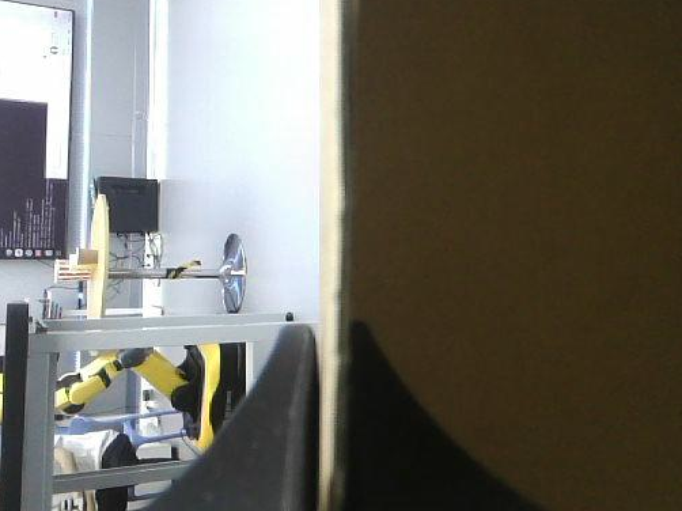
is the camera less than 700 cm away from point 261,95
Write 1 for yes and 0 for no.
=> 1
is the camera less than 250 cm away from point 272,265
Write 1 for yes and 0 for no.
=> 0
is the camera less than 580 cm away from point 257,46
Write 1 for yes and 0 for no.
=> 1
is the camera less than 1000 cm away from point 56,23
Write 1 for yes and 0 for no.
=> 1
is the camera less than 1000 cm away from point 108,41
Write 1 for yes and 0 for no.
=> 1
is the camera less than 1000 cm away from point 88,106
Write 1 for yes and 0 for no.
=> 1
